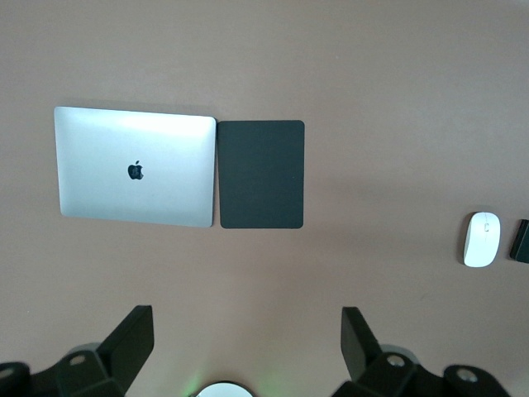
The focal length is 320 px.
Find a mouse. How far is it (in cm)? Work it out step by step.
Location: (482, 244)
Endpoints: (478, 266), (487, 212)
Size in the image = √((487 - 478)² + (266 - 212)²) = 55 px
True size ≈ 10.9 cm
Depth = focal length × true size / size in the image = 320 × 10.9 / 55 = 63.4 cm
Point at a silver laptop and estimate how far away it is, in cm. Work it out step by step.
Location: (131, 165)
Endpoints: (57, 161), (213, 172)
Size in the image = √((213 - 57)² + (172 - 161)²) = 156 px
True size ≈ 30.5 cm
Depth = focal length × true size / size in the image = 320 × 30.5 / 156 = 62.6 cm
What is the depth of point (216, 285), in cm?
66.7
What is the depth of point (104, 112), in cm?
59.4
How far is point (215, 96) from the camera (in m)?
0.591
